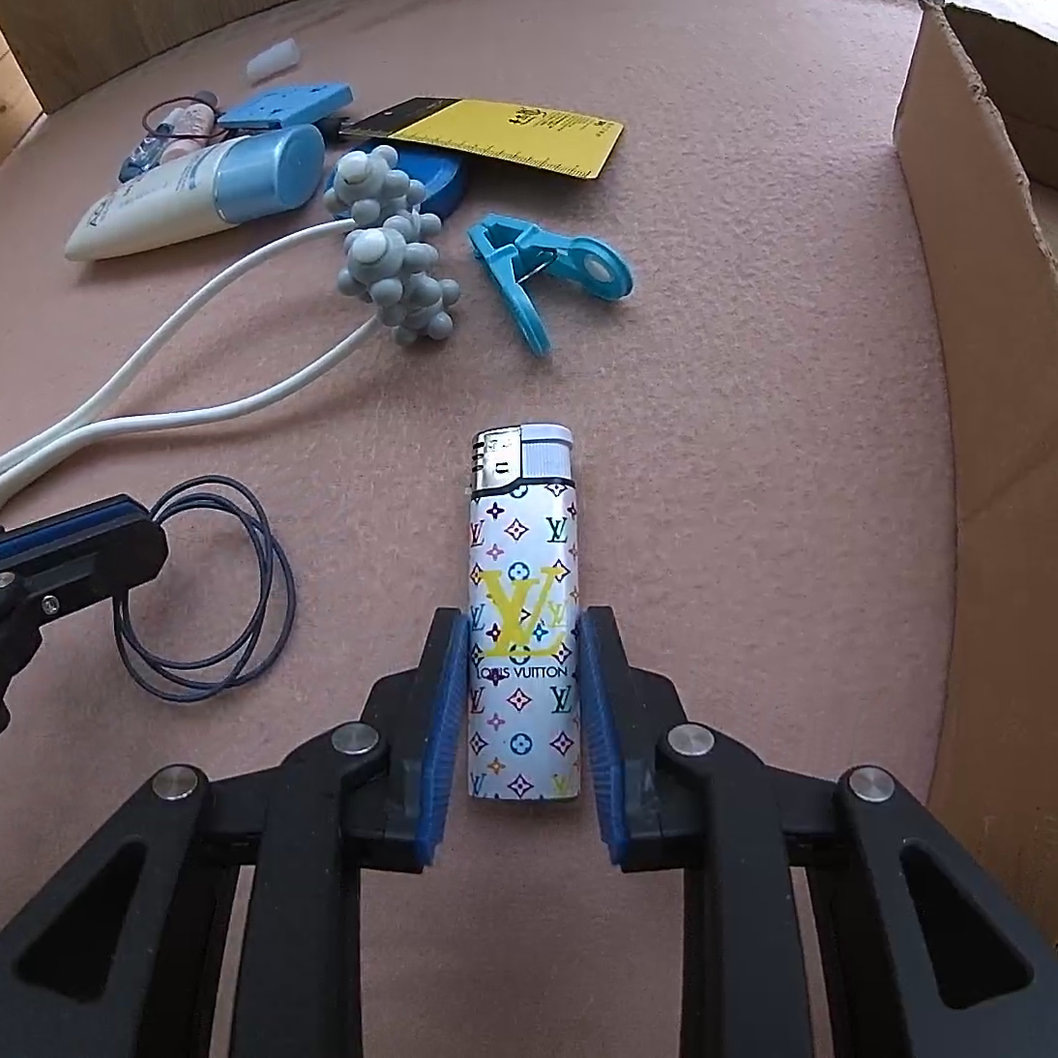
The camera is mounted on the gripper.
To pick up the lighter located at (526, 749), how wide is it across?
2.1 cm
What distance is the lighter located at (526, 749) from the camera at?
10.7 cm
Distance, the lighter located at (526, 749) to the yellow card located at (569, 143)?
17.4 cm
